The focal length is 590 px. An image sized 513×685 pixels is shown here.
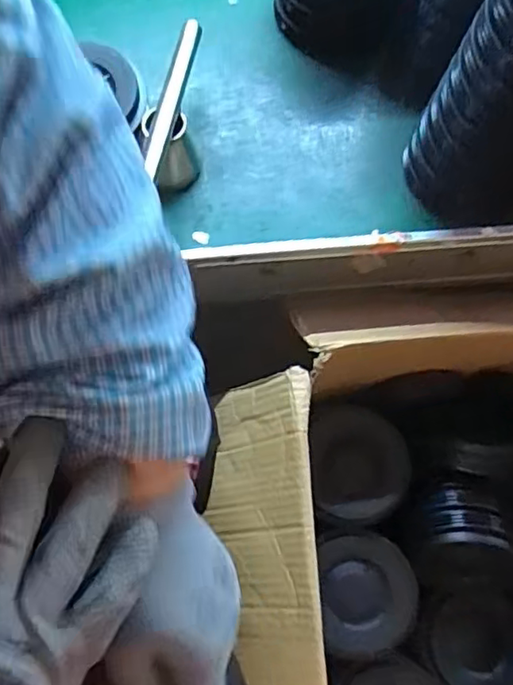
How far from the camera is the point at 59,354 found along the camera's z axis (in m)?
0.240

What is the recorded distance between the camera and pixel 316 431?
63.3cm

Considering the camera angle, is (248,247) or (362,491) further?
(362,491)

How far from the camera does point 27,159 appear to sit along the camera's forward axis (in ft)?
0.692

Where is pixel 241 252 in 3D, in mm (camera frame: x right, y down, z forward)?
(-14, -79, 527)

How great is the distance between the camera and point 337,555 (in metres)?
0.601

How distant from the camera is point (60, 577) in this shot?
240 mm

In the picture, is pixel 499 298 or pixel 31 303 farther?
pixel 499 298

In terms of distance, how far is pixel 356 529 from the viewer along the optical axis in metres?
0.604

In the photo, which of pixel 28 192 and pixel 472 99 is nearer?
pixel 28 192

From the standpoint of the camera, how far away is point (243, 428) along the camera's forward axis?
0.555m

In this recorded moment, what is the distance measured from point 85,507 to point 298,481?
26.9cm

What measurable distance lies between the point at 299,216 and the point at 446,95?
0.155 meters

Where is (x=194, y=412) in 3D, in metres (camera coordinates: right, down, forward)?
(-0.029, 0.033, 0.273)

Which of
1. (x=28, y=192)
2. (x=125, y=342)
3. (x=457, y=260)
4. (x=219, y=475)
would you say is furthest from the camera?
(x=457, y=260)

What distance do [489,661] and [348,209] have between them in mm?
487

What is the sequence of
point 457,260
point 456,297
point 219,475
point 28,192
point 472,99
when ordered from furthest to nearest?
point 456,297 > point 457,260 > point 219,475 > point 472,99 > point 28,192

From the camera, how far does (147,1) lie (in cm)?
61.7

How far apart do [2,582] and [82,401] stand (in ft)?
0.264

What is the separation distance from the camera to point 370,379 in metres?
0.647

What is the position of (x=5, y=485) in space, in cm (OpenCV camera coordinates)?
(-10.6, 6.0, 24.0)

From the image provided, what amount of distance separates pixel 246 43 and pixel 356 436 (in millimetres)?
418

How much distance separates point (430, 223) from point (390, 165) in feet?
0.224
